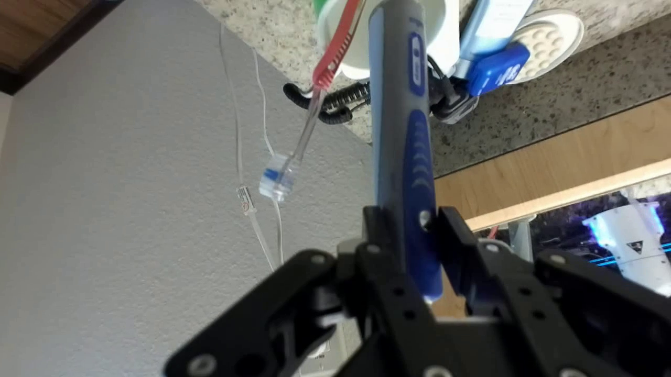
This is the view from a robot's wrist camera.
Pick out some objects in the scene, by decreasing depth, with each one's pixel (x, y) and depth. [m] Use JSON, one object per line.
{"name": "white robot device", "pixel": [632, 232], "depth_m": 1.038}
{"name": "black coiled cord", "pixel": [334, 110], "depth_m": 0.430}
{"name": "white soap dish", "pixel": [550, 37], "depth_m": 0.358}
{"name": "white cup", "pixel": [441, 16], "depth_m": 0.223}

